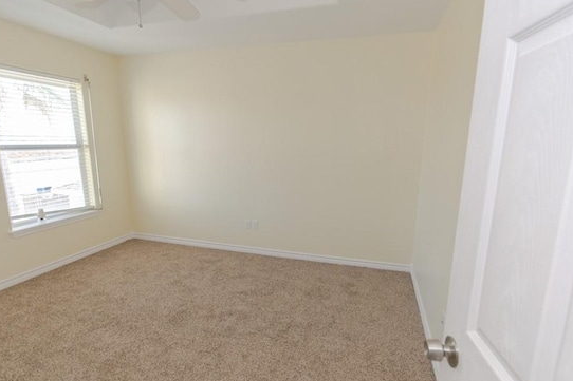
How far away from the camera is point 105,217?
12.6 ft

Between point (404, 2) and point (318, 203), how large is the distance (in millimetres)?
1971

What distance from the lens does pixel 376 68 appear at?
2.93 metres

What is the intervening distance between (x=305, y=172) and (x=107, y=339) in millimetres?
2283

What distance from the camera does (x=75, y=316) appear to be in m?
2.38

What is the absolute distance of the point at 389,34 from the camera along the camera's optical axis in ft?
9.29

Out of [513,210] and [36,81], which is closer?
[513,210]

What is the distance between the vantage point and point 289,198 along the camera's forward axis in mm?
3444

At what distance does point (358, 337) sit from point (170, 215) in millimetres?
2910

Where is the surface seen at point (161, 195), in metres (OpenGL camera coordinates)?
(-1.66, -0.08, -4.01)

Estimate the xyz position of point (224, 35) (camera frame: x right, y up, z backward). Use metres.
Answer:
(-0.60, 1.52, -2.99)

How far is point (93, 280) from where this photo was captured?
118 inches

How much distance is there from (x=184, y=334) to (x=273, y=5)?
103 inches

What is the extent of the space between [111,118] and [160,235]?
162 cm

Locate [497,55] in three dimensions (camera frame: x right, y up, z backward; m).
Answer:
(0.41, 0.26, -0.58)

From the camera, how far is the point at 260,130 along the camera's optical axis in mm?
3402

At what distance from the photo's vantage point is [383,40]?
2871 millimetres

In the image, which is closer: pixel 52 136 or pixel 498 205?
pixel 498 205

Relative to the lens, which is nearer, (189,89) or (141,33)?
(141,33)

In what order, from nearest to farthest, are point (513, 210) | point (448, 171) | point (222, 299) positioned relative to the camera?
point (513, 210)
point (448, 171)
point (222, 299)

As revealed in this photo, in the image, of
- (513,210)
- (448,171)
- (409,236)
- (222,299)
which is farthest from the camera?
(409,236)

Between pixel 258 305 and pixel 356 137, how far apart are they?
1.90 metres

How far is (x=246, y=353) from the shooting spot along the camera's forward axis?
6.41 feet
